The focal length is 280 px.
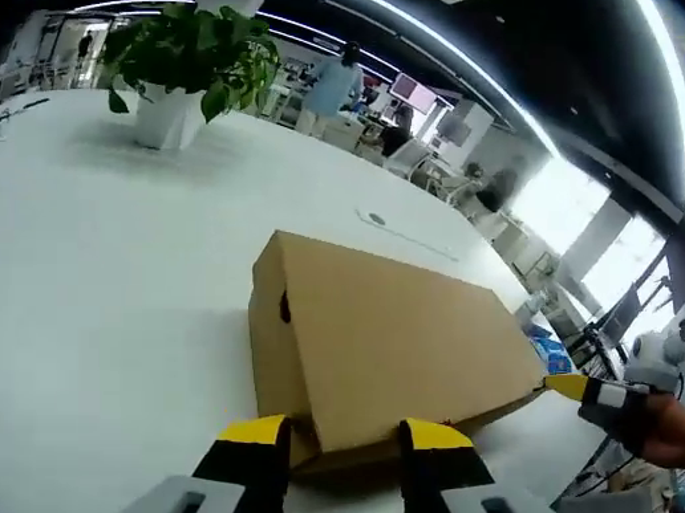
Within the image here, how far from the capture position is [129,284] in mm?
199

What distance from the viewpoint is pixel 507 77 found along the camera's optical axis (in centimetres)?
304.9

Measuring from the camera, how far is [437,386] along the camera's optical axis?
137 mm

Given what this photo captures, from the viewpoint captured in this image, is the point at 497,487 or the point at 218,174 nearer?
the point at 497,487

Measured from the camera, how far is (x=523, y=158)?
14.197 feet

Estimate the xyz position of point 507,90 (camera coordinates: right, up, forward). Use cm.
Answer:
(251.2, 268.4, 323.5)

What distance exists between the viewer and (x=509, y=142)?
4604mm

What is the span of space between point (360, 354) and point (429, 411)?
0.155 feet

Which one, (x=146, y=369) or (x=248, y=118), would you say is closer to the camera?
(x=146, y=369)

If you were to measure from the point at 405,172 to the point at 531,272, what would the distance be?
9.521ft

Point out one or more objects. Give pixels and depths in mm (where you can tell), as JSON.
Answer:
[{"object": "table", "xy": [68, 277]}, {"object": "brown cardboard shoe box", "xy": [373, 337], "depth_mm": 145}, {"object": "potted plant", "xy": [185, 72]}]

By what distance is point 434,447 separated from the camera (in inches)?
2.97

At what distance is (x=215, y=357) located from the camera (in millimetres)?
194

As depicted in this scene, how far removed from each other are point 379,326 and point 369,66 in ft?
22.16

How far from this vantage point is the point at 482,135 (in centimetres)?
494.0

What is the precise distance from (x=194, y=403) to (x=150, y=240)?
0.612ft

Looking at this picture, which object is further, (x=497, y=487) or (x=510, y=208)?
(x=510, y=208)

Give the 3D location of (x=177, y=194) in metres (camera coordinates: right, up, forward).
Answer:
(-0.230, 0.094, 0.338)
